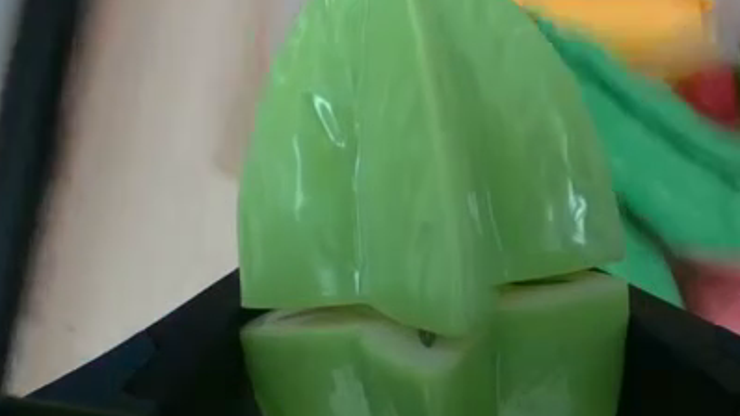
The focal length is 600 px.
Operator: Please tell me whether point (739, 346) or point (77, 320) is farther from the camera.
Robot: Of the two, point (739, 346) and point (77, 320), the farther is point (77, 320).
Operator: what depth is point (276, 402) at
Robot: In camera coordinates, point (276, 402) has a depth of 8.0 cm.
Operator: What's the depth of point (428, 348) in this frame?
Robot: From the viewpoint of this photo, point (428, 348) is 7.2 cm away.
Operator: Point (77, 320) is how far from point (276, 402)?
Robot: Measured in 3D, the distance from point (276, 402) to point (77, 320) is 20.9 cm.
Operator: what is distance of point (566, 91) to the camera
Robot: From the viewpoint of this photo, point (566, 91) is 7.9 cm away.
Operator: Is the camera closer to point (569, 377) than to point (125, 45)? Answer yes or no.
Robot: Yes
